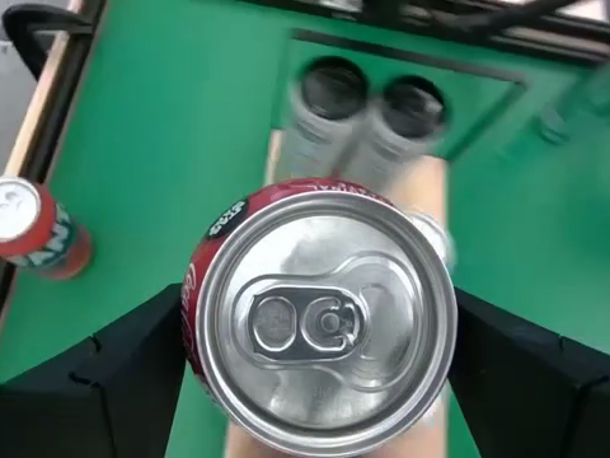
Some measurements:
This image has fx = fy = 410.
From the viewpoint of this shot, is the spot at 10,205 under 0.17 m away?
No
Between the spot at 128,303 and the spot at 10,205, what's the distance?
0.154 m
which is nearer, the spot at 249,65 or the spot at 402,122
The spot at 402,122
How far does the camera sit from the spot at 128,303?
0.410 m
Need to know the nearer one: the spot at 50,283 or the spot at 412,411.
The spot at 412,411
